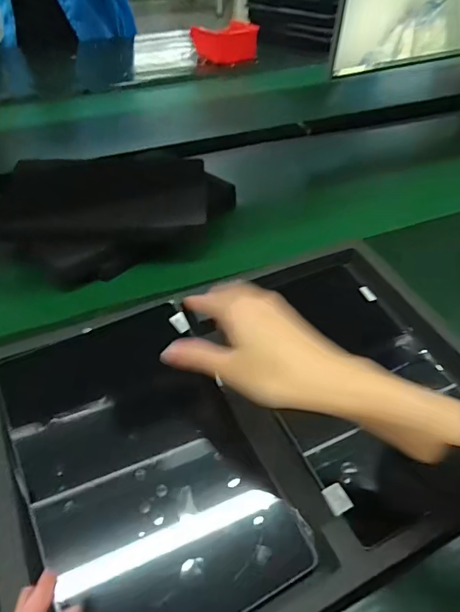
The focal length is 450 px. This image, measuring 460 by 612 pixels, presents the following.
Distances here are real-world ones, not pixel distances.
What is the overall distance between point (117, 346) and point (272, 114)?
2.731ft

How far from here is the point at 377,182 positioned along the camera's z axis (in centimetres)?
87.0

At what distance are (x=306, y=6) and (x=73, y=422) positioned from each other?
128.6 cm

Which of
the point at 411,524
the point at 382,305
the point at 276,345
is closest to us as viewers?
the point at 276,345

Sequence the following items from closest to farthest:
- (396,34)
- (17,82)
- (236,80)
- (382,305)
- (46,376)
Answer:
(382,305)
(46,376)
(396,34)
(236,80)
(17,82)

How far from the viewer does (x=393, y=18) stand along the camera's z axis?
0.789 metres

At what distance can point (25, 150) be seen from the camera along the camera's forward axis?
1053 mm

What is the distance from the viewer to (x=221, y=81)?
1135 millimetres

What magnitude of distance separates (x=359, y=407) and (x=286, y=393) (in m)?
0.044

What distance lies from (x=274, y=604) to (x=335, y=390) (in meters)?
0.153

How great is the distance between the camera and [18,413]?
2.008ft

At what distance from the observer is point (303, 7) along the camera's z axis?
4.269 ft

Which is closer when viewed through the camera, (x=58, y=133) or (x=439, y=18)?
(x=439, y=18)

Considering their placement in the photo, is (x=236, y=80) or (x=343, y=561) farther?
(x=236, y=80)

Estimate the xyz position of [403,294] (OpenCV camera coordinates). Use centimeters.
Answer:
(18.3, -1.3, 47.8)

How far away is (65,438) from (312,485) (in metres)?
0.453

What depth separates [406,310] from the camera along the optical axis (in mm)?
474

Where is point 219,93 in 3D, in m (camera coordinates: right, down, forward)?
(-0.026, -0.540, 1.149)

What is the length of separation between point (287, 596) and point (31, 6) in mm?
1537

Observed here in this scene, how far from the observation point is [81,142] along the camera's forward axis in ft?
3.658

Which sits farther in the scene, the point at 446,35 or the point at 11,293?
the point at 446,35

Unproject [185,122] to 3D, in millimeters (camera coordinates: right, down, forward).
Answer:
(-116, -477, 1174)

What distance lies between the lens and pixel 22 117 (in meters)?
1.015
